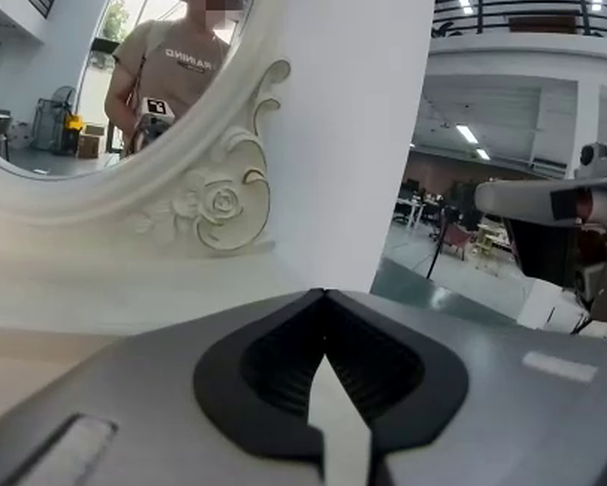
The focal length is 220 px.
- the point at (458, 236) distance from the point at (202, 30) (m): 5.514
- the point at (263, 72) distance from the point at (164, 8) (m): 0.164
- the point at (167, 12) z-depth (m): 0.168
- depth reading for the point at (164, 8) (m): 0.163
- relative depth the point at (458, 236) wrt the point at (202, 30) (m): 4.208
